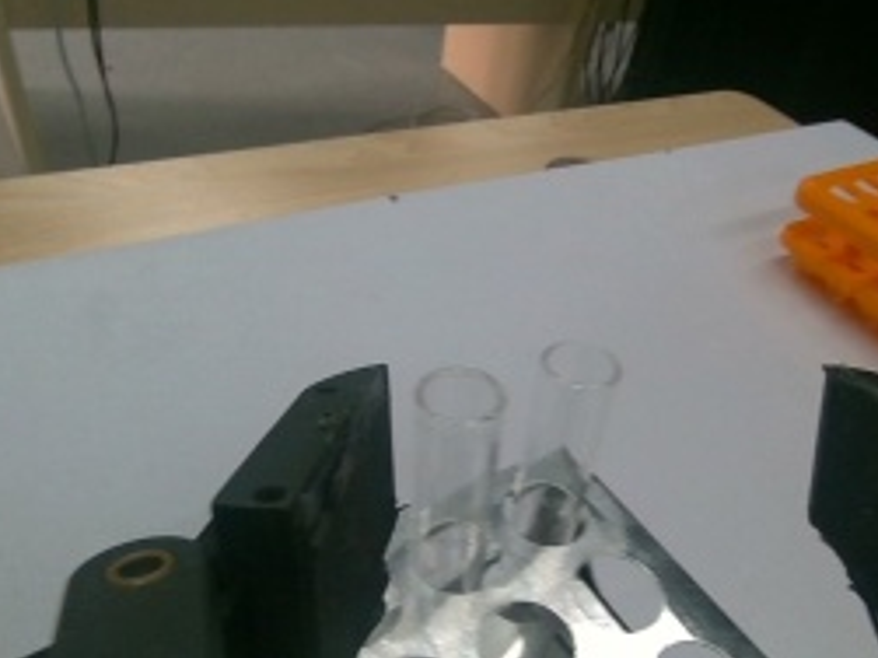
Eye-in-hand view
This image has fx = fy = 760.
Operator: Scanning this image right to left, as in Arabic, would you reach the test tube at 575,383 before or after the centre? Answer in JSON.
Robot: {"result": "before"}
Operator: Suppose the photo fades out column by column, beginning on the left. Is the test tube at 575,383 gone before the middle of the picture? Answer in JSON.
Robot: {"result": "no"}
